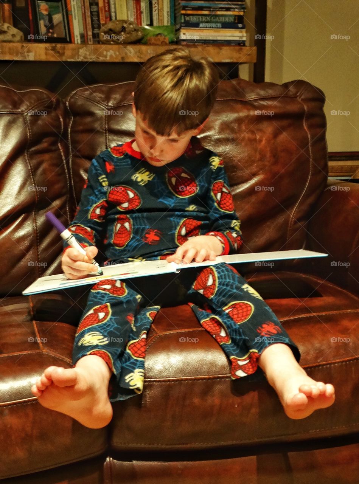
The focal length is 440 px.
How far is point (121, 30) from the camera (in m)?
1.816
